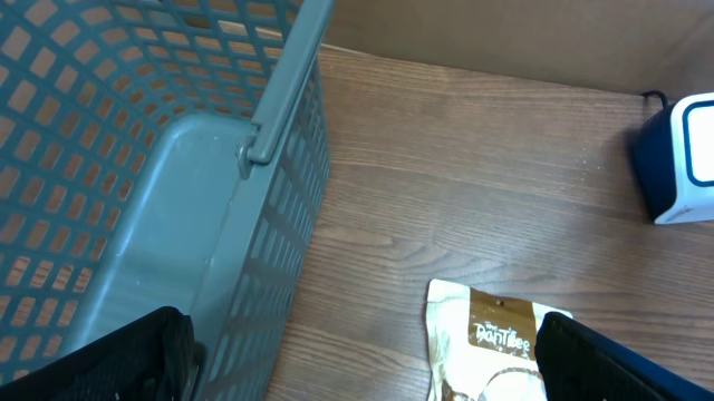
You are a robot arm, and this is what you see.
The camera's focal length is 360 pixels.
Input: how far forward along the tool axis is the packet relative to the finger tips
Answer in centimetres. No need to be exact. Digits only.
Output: 20
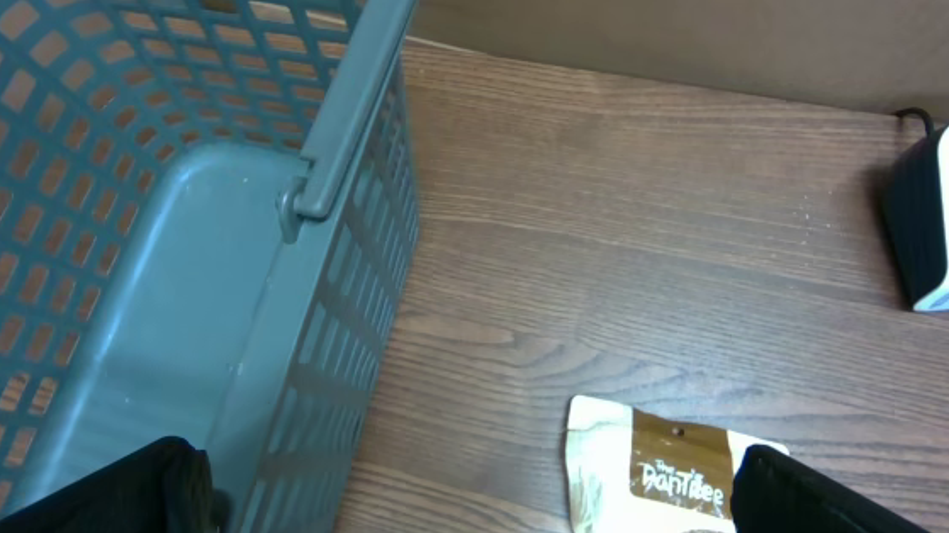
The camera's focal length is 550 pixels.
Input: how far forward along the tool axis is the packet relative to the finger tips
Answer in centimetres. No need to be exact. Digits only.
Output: 21
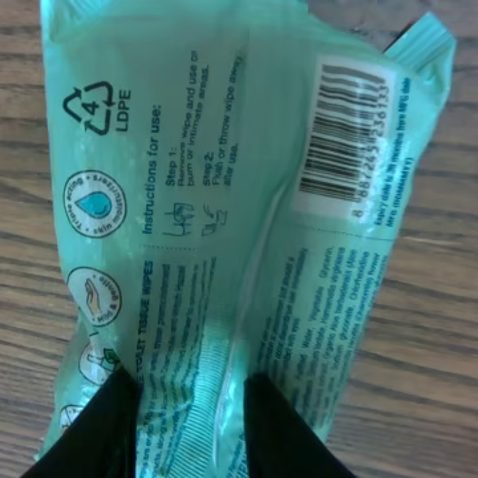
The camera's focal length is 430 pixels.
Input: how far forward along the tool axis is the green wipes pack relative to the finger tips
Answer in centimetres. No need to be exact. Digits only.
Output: 1
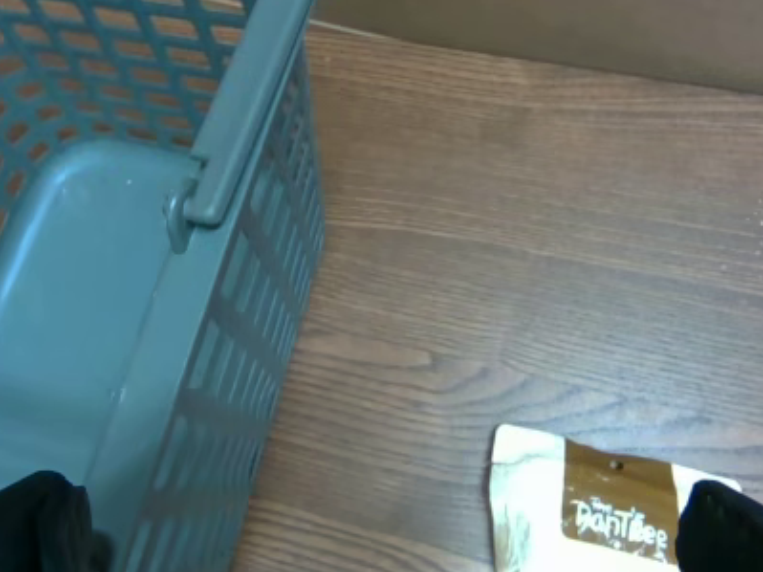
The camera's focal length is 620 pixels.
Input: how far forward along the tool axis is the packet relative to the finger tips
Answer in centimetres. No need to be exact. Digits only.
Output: 20
